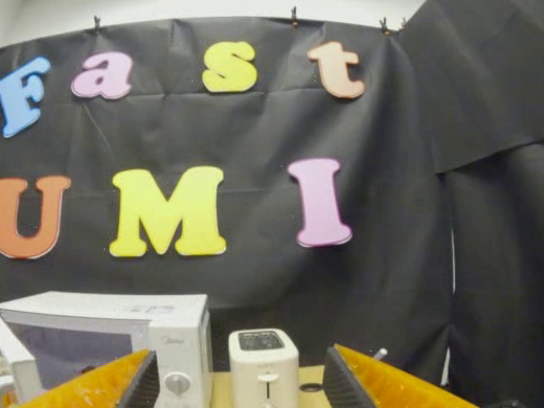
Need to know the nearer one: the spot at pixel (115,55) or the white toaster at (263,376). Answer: The white toaster at (263,376).
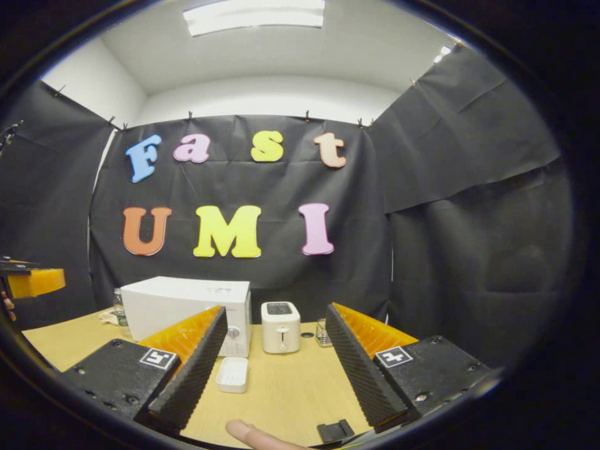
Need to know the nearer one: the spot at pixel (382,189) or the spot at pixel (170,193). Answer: The spot at pixel (170,193).
